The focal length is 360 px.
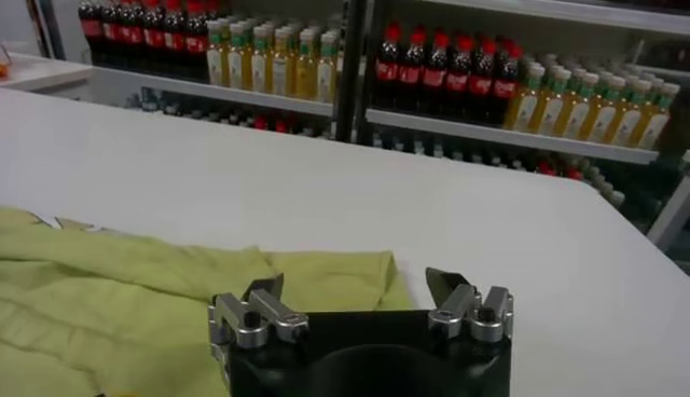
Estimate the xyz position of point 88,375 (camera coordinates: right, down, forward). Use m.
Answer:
(-0.179, 0.119, 0.243)

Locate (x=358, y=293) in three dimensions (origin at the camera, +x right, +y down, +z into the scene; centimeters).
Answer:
(0.9, 8.8, 34.4)

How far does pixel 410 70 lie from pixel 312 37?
317mm

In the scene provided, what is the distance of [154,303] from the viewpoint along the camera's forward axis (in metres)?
0.304

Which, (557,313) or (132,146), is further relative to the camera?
(132,146)

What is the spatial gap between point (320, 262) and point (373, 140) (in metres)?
0.983

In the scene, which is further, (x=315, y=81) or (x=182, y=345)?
(x=315, y=81)

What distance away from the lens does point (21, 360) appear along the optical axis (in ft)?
0.812

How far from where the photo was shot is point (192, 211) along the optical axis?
0.431 meters

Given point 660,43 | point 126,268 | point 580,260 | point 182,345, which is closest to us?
point 182,345

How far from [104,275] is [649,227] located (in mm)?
1319

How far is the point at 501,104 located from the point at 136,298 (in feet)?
3.587

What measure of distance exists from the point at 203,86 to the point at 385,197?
912 mm

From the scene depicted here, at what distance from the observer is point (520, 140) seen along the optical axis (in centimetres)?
109.1

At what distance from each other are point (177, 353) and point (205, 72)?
1119mm

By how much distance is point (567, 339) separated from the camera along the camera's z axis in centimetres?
33.0

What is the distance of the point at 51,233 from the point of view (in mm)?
345

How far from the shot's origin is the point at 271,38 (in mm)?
1117

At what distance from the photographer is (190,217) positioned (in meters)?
0.422

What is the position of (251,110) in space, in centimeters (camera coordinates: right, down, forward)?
(-38.1, -36.1, 140.0)

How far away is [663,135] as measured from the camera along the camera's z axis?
105.6cm

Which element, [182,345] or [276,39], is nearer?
[182,345]

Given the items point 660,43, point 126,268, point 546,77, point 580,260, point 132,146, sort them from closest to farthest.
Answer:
point 126,268, point 580,260, point 132,146, point 546,77, point 660,43
